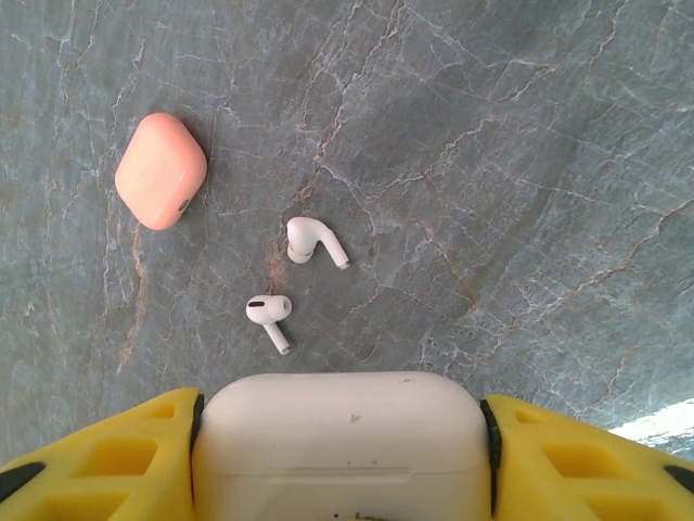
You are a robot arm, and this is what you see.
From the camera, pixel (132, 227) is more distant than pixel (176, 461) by 20.1 centimeters.
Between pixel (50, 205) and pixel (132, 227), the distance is 9.5 centimeters.
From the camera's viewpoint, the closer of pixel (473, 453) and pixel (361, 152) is pixel (473, 453).
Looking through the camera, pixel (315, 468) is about 7.1 centimeters away.
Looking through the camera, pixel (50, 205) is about 30.9 centimeters away.
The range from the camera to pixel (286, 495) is 7.1 centimeters.
